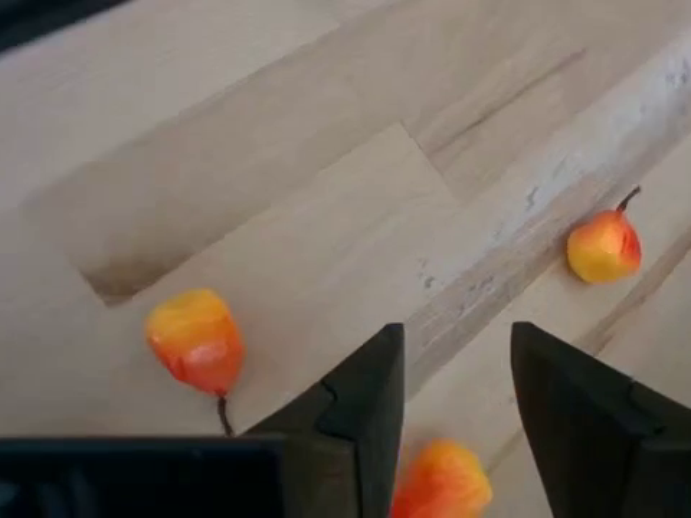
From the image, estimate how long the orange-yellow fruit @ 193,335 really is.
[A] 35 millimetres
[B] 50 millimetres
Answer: A
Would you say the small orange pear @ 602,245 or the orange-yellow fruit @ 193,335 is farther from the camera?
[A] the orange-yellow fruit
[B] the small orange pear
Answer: B
